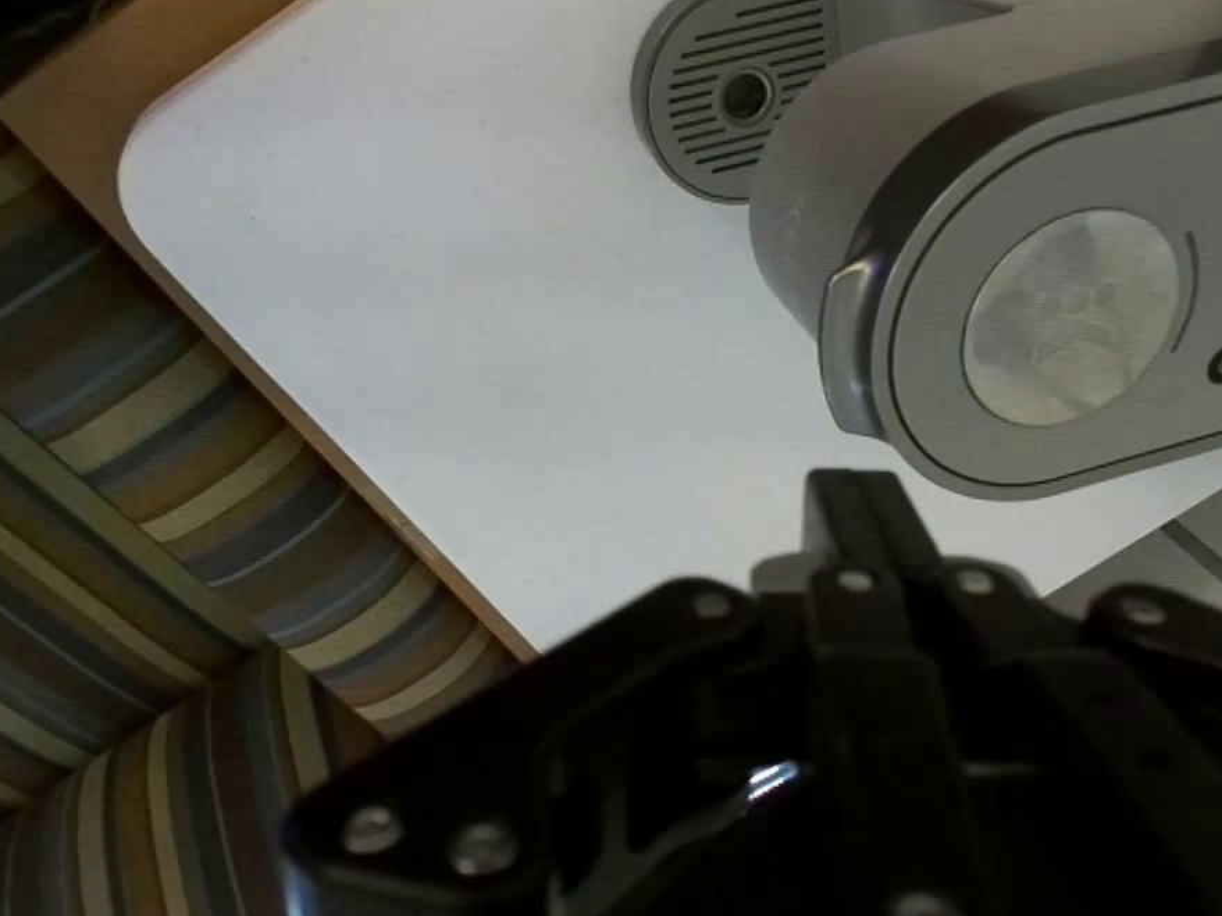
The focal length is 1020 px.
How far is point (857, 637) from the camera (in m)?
0.114
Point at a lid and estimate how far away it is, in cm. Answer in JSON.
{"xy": [1080, 310], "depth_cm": 26.5}
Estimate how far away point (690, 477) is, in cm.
65.7
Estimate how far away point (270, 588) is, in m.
0.688
